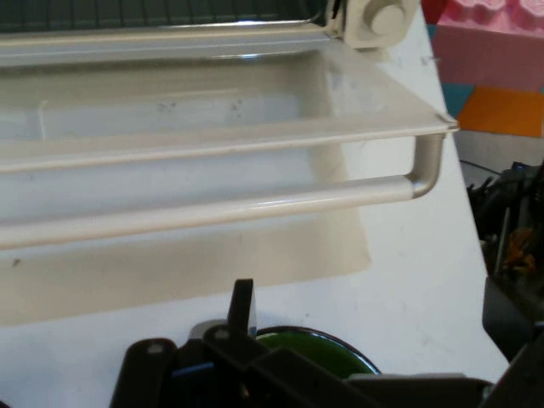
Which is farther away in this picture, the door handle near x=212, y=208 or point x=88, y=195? point x=88, y=195
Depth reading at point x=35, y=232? 12.3 inches
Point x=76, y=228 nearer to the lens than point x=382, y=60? yes
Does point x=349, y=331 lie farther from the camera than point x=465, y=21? no
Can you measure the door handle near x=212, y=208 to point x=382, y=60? 14.5 inches
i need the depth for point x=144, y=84 21.7 inches
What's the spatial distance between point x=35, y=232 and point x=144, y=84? 10.9 inches
